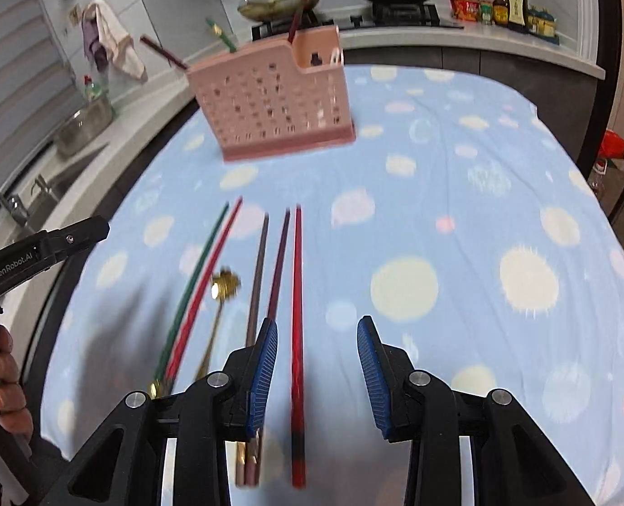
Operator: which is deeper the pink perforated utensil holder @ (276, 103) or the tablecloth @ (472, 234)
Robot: The pink perforated utensil holder lies farther out.
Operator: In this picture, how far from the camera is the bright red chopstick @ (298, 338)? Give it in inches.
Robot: Around 8 in.
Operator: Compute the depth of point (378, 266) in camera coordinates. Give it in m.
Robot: Roughly 0.21 m from the viewpoint.
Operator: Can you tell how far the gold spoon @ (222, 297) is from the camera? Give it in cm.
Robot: 23 cm from the camera.
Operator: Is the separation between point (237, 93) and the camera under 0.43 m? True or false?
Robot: True.
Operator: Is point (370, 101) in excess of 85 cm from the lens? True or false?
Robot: False.
